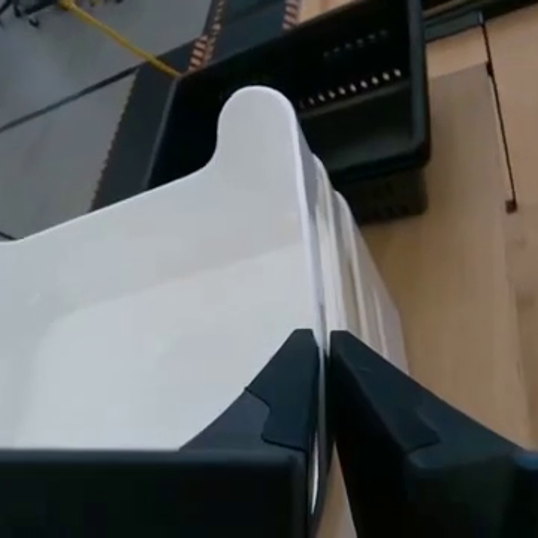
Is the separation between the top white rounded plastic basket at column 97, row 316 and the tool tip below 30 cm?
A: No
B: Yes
B

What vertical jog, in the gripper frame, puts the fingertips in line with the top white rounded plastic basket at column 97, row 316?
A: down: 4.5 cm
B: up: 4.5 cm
A

